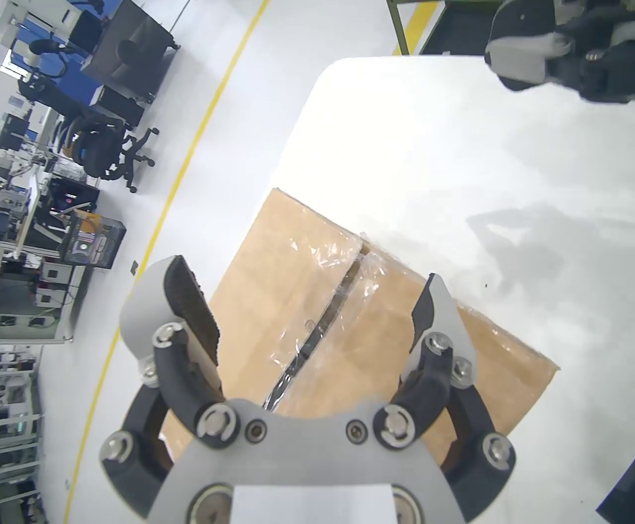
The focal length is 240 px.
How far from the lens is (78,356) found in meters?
2.458

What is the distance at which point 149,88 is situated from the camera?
8.395 feet

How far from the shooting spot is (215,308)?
10.16 inches

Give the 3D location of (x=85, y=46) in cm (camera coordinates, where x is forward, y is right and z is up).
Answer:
(210.8, -229.7, 223.5)

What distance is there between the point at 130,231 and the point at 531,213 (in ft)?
9.308

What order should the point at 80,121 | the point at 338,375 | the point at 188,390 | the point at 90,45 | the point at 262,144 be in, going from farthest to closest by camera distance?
the point at 90,45 > the point at 80,121 > the point at 262,144 > the point at 338,375 > the point at 188,390

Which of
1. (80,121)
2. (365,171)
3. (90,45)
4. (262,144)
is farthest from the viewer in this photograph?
(90,45)

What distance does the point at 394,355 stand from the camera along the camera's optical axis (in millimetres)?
155

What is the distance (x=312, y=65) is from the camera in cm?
135.9

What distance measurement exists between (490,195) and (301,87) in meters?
1.493

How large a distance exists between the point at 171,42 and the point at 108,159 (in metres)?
1.569

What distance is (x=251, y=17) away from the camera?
1836 millimetres

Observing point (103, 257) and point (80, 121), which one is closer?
point (80, 121)

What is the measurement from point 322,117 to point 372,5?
56.15 inches

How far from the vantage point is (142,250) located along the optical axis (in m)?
2.049

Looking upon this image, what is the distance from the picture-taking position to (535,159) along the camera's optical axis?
25.7 centimetres

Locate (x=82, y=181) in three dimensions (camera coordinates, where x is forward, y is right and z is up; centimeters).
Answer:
(307.8, -314.6, 114.3)

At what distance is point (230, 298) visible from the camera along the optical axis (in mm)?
248

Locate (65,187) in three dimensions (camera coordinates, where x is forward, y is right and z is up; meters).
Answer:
(2.832, -3.146, 0.987)

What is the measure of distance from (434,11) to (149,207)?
7.977 ft

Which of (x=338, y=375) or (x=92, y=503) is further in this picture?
(x=92, y=503)

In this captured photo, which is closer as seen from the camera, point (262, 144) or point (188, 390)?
point (188, 390)

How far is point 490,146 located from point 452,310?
30.1cm
